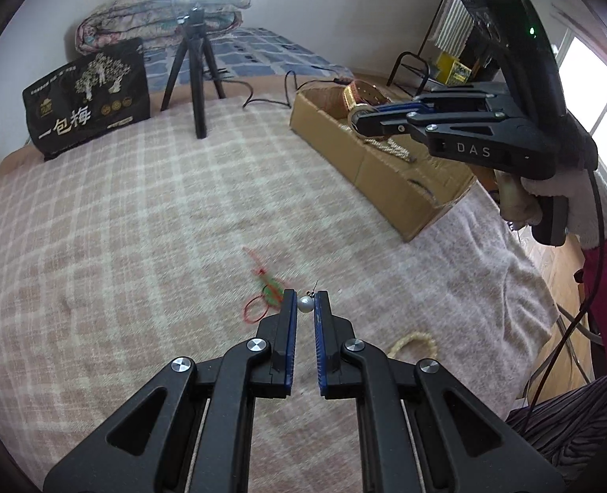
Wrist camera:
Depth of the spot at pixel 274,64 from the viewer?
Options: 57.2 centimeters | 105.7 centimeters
57.2 centimeters
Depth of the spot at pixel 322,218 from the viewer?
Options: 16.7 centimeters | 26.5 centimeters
26.5 centimeters
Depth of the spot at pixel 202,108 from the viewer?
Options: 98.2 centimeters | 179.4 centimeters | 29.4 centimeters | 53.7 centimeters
29.4 centimeters
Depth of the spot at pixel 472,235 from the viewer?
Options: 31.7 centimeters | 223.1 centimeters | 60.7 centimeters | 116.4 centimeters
31.7 centimeters
